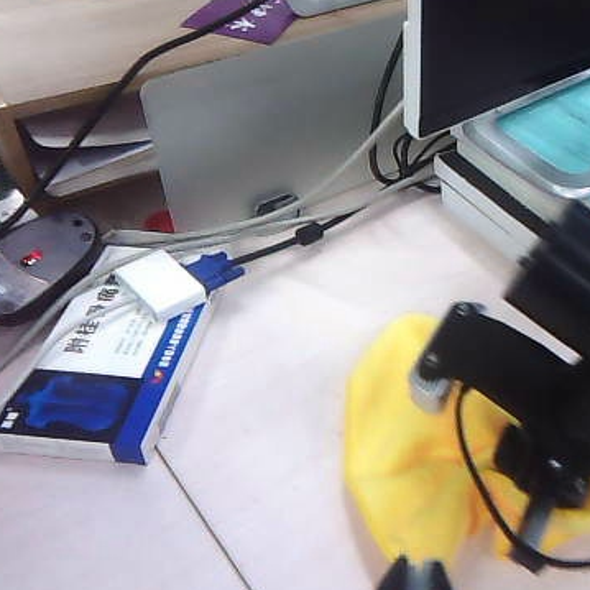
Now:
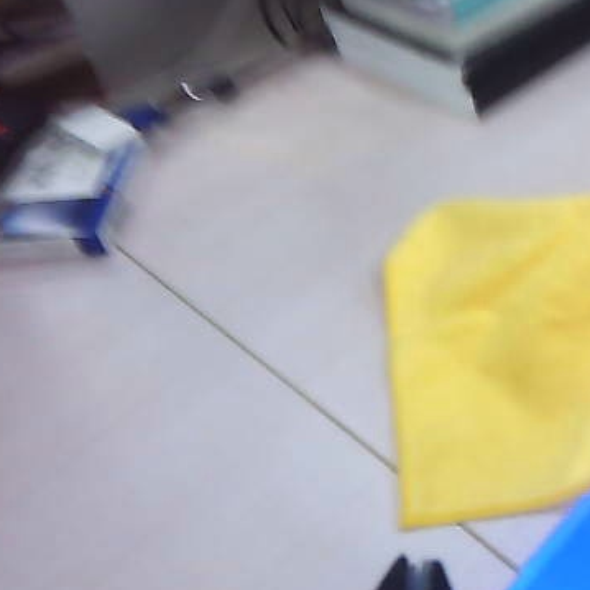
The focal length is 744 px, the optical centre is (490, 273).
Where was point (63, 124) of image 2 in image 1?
[121, 272]
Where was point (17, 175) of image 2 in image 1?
[56, 335]
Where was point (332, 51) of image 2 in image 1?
[434, 196]
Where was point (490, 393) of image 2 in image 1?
out of view
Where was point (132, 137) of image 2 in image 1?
[200, 300]
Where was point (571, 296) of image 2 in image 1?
out of view
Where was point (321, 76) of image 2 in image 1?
[418, 229]
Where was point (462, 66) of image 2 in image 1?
out of view
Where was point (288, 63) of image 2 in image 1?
[386, 208]
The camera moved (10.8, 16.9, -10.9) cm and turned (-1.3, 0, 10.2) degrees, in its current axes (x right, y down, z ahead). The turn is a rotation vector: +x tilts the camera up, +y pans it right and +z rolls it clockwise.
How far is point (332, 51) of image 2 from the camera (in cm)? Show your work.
In image 1: (434, 196)
Lens distortion: small
Corrected for the turn = (434, 196) rotated by (1.3, 0, -10.2) degrees = (420, 190)
Parallax in y = 190 - 51 = 139 px
Pixels from centre = 190 - 273 = -83 px
Depth = (focal length * move down - pixels from centre * move ahead) / parallax = (744 * 16.9 - (-83) * (-10.9)) / 139 = (12573.6 - 904.7) / 139 = 11668.9 / 139 = 83.9 cm
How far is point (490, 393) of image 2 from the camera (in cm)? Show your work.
In image 1: out of view, so can't triangulate
Depth ≈ 47.9 cm
